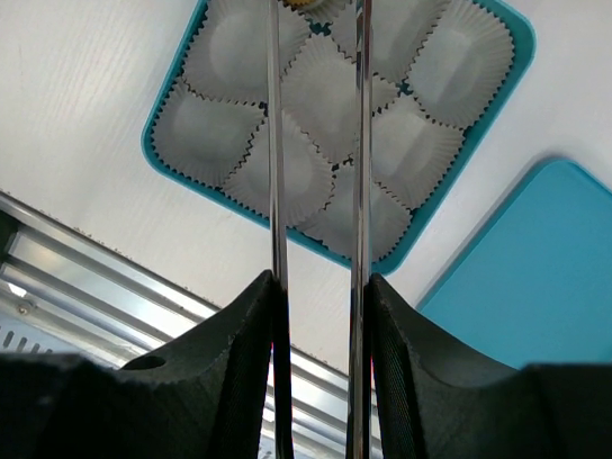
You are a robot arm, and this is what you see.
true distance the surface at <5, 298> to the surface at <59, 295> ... 1.7 inches.
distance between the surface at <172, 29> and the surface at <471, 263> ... 11.0 inches.
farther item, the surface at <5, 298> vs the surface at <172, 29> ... The surface at <5, 298>.
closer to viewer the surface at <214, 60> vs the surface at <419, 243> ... The surface at <214, 60>.
